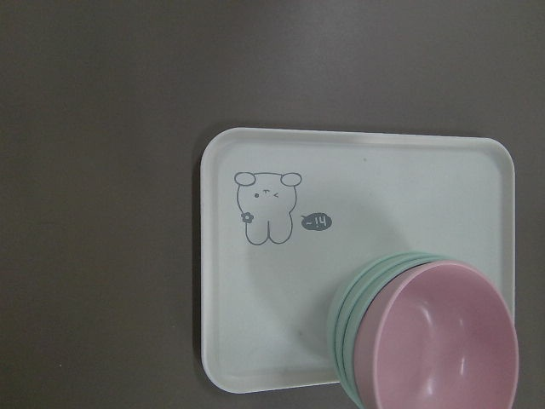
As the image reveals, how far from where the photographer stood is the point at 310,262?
0.352 m

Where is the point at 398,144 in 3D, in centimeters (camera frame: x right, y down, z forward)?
(11.8, -5.8, 37.1)

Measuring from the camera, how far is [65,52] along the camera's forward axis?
30.6 cm

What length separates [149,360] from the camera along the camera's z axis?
1.053ft

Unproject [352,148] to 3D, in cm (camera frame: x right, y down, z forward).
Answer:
(7.3, -5.3, 36.1)

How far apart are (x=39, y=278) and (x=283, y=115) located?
0.770ft

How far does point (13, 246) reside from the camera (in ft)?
0.977

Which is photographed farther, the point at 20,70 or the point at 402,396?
the point at 402,396

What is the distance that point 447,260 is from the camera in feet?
0.934

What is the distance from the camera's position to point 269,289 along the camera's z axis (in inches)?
13.50

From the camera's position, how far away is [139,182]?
319 mm

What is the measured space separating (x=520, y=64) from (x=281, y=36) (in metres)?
0.254

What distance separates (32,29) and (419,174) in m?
0.347

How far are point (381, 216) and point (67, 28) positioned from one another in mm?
305

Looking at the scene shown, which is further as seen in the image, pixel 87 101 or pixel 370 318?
pixel 87 101

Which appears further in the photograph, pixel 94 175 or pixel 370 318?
pixel 94 175

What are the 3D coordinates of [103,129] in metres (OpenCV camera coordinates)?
(-0.134, -0.061, 0.312)

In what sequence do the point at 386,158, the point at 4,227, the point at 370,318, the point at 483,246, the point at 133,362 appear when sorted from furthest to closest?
1. the point at 483,246
2. the point at 386,158
3. the point at 133,362
4. the point at 4,227
5. the point at 370,318

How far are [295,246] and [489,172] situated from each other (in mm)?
213

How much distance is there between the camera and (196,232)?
0.329 meters

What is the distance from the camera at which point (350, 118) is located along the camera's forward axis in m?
0.361

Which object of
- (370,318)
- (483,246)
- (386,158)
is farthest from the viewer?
(483,246)

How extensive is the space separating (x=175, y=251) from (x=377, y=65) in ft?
0.813
